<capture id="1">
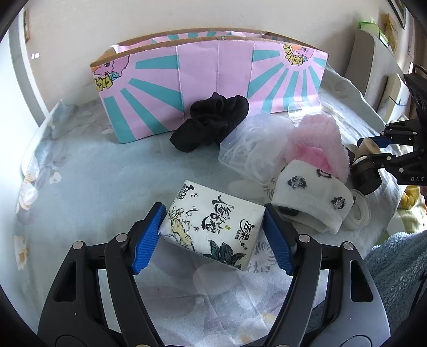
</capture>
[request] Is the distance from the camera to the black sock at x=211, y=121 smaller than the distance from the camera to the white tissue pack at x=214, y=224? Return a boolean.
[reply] false
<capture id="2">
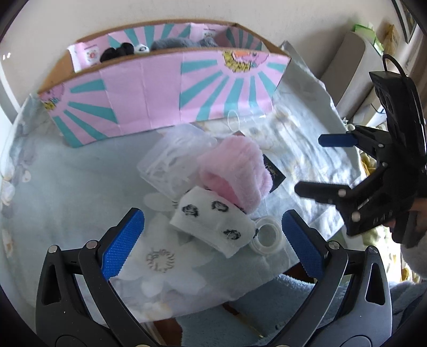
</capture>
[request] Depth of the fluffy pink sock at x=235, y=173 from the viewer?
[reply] Roughly 14.4 cm from the viewpoint.
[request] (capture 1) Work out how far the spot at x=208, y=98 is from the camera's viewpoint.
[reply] It's about 17.2 cm away.
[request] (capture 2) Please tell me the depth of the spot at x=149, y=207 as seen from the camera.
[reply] The camera is 15.4 cm from the spot at x=149, y=207.
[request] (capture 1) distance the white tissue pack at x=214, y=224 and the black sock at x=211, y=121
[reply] approx 9.5 cm
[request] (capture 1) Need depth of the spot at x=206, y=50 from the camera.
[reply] Depth: 13.3 cm.
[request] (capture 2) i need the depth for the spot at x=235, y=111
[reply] Maybe 22.4 cm.
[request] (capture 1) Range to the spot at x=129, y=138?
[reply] It's roughly 17.0 cm from the lens.
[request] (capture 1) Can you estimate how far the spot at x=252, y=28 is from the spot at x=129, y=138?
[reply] Somewhere around 35.0 cm.
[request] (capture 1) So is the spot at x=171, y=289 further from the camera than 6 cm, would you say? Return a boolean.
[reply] true
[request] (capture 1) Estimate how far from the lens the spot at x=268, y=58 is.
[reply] The depth is 15.7 cm.
